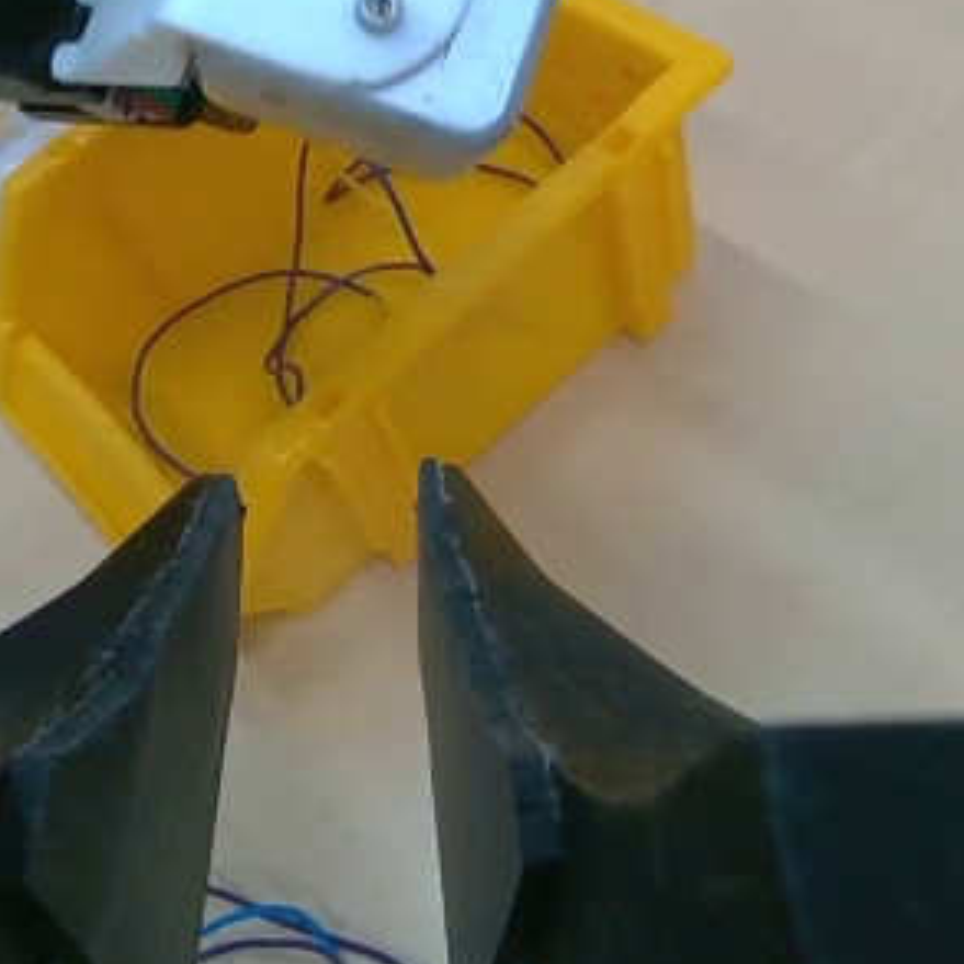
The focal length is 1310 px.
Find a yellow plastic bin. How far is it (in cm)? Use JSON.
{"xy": [120, 225], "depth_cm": 34.7}
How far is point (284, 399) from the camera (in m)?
0.359
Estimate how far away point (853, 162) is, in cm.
36.1
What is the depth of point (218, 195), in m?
0.362
